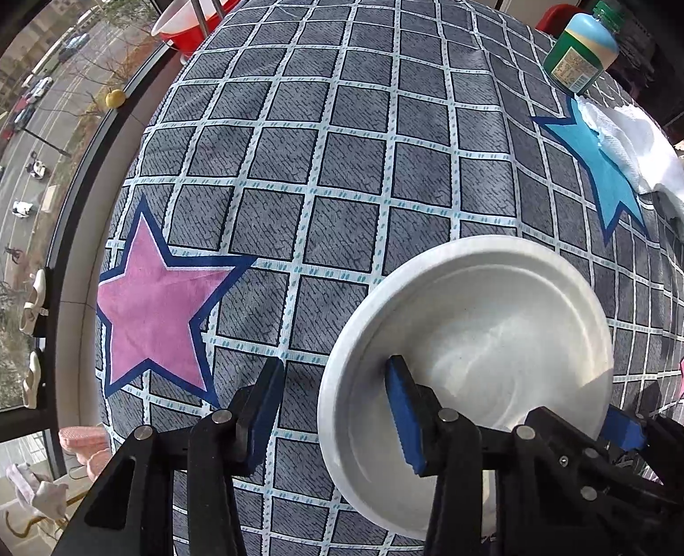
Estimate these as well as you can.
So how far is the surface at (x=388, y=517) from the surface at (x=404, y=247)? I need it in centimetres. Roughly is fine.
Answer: 12 cm
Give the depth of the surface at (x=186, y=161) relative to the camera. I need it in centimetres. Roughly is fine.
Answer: 13 cm
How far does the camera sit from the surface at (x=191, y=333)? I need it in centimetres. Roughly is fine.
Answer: 13 cm
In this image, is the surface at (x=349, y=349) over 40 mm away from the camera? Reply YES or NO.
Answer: YES
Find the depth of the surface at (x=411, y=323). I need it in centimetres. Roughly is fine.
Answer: 11 cm
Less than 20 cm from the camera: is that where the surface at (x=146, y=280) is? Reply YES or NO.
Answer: YES
